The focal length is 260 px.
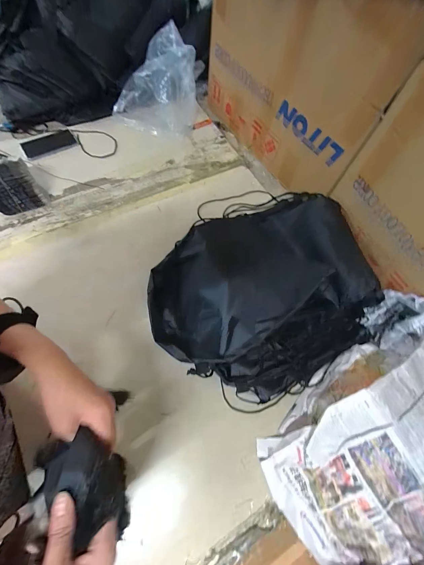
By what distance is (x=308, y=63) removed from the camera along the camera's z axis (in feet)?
2.55

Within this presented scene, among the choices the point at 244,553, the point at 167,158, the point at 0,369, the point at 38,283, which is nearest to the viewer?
the point at 0,369

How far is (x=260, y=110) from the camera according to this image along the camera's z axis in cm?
82.8

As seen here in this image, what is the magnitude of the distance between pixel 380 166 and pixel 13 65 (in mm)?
1140

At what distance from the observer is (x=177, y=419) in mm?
518

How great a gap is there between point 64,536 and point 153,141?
0.88 meters

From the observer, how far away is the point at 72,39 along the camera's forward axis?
0.76 m

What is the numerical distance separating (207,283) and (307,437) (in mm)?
348

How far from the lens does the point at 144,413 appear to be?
51.1 centimetres

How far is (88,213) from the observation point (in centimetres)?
69.6

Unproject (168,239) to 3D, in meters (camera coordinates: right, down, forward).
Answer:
(-0.119, -0.118, 0.702)

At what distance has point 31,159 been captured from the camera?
0.77 metres

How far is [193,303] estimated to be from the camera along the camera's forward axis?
0.56m

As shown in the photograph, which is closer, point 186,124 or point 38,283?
point 38,283

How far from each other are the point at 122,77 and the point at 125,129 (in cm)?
17.1

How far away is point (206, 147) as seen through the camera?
2.725 feet

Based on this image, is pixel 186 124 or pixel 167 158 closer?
pixel 167 158

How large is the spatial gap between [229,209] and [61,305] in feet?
1.64

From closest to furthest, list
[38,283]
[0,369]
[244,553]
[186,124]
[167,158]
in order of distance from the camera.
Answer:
[0,369] < [244,553] < [38,283] < [167,158] < [186,124]

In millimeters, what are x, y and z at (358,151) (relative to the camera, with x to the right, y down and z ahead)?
(322, -286, 559)

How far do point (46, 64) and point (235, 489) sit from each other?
1.26 metres

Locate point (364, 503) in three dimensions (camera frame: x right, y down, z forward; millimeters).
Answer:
(248, 360, 415)
